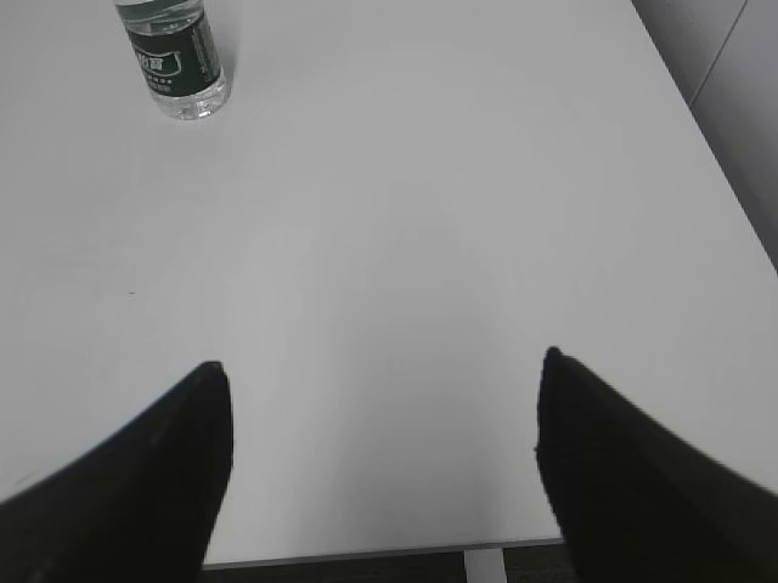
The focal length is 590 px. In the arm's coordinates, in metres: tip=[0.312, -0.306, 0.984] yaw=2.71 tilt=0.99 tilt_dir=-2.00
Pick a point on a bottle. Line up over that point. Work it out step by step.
Bottle: at (168, 30)
Spot straight below the gripper: (376, 549)
Gap right in the image ≈ -0.144 m
Gap up in the image ≈ 0.322 m
Image right, in the arm's axes = (cos(yaw), sin(yaw)) = (cos(2.71), sin(2.71)) = (-0.908, 0.418)
Image up, in the arm's axes = (-sin(yaw), cos(yaw)) = (-0.418, -0.908)
Move = gap right · image right + gap up · image up = -0.144 · (-0.908, 0.418) + 0.322 · (-0.418, -0.908) = (-0.004, -0.353) m
Target = tip + move = (0.312, -0.306) + (-0.004, -0.353) = (0.308, -0.659) m
Distance to move = √((-0.004)² + (-0.353)²) = 0.353 m
Lined up already (within 0.02 m)? 0.353 ≥ 0.02, so no
